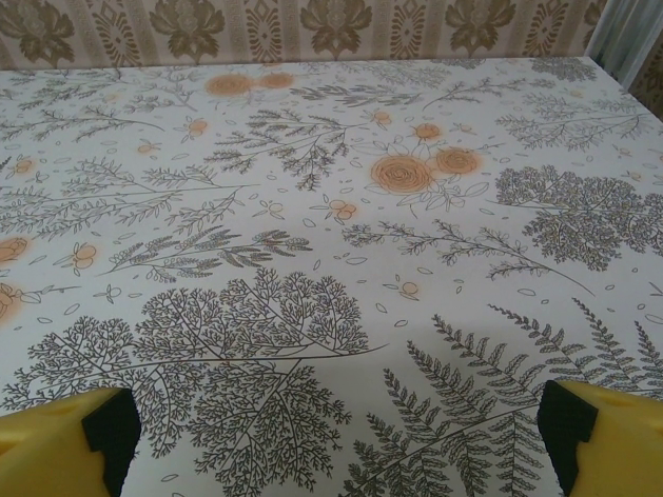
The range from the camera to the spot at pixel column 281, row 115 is 32cm.
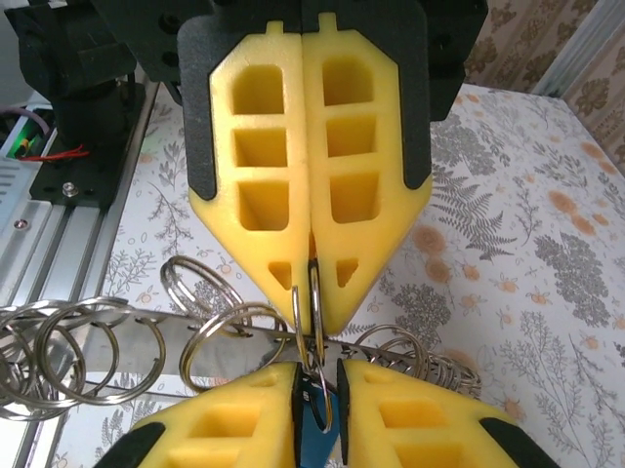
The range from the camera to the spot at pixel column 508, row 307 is 39cm.
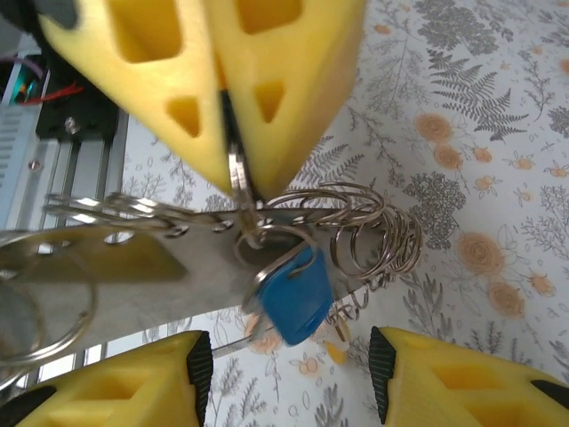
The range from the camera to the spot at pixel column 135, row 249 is 8cm.
